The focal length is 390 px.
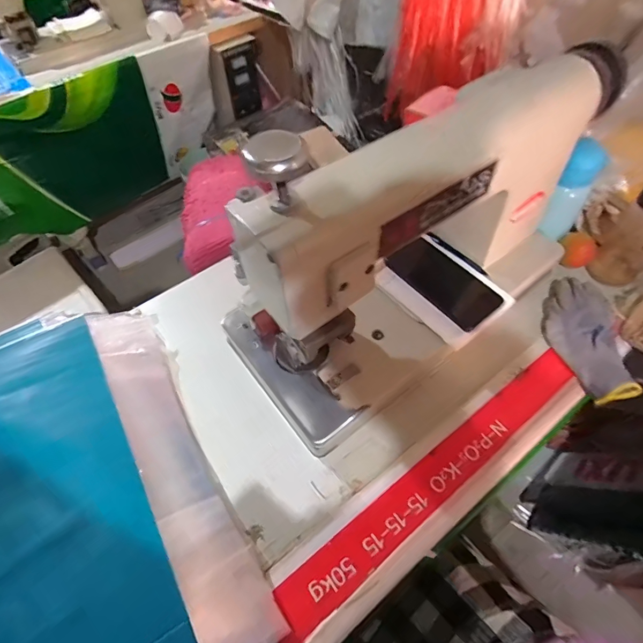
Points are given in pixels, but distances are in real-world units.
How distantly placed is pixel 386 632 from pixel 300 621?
0.534 ft

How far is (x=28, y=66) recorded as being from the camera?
3.890 ft

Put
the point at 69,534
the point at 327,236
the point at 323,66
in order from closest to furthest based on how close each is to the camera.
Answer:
the point at 327,236
the point at 69,534
the point at 323,66

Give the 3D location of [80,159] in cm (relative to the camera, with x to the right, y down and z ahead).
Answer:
(-84.4, -56.7, 133.1)

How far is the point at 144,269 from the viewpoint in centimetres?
155.2

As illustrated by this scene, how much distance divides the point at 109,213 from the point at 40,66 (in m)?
0.517

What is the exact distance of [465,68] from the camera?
0.916m

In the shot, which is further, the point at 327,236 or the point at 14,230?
the point at 14,230

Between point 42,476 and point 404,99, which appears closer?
point 42,476

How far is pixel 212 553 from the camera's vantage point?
1.365 ft

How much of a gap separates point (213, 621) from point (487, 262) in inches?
22.21

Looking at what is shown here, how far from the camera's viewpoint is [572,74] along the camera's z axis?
1.711 ft

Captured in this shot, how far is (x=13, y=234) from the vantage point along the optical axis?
1391mm

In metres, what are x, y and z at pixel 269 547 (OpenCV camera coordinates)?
(-0.060, 0.259, 0.452)

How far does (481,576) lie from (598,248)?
0.517 meters

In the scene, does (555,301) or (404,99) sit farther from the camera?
(404,99)

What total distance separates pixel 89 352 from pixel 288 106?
1347 millimetres

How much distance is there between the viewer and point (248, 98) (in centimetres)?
153.4

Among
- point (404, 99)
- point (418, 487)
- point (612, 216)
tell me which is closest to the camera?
point (418, 487)

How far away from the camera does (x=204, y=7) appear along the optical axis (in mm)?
1403

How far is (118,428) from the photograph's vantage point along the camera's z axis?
18.32 inches

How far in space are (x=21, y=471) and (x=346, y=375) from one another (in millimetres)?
389

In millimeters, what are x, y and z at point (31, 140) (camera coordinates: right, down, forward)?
(-913, -570, 1193)
